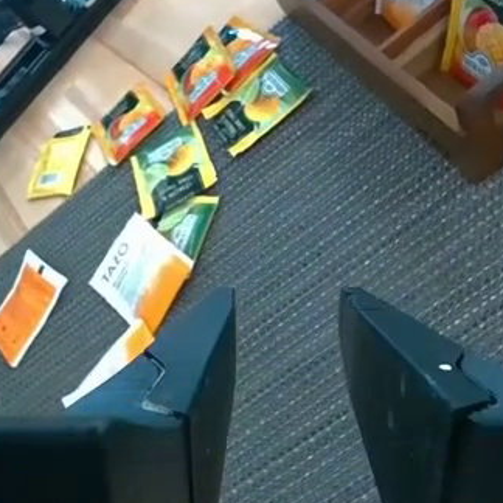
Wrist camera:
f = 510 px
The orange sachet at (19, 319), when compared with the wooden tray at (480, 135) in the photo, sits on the left.
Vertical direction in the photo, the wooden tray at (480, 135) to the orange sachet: down.
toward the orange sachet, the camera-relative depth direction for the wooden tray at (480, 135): farther
